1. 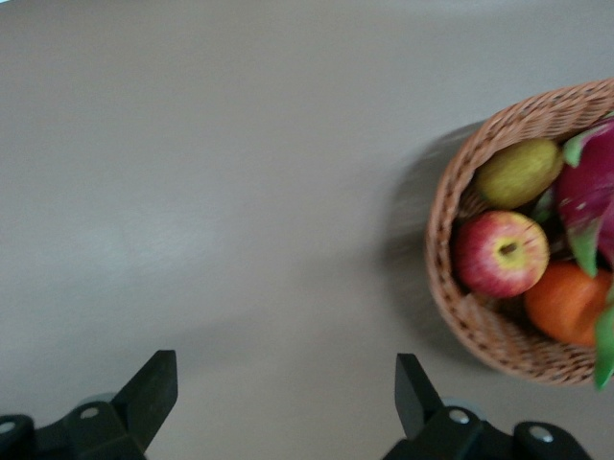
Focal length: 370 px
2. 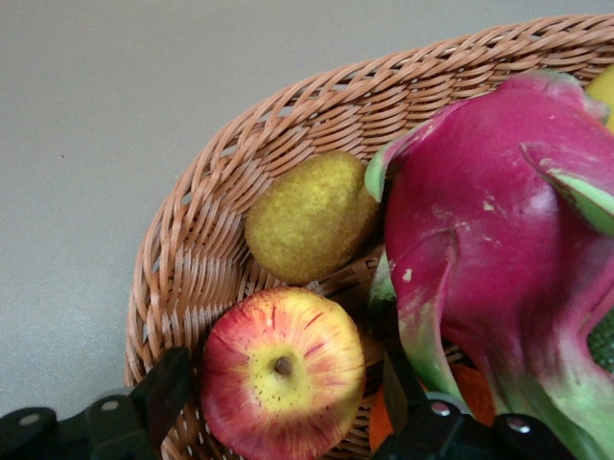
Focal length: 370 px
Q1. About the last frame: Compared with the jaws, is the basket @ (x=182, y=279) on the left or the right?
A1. Hmm, left.

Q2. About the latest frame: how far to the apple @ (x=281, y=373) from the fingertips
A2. The apple @ (x=281, y=373) is 2.4 cm away.

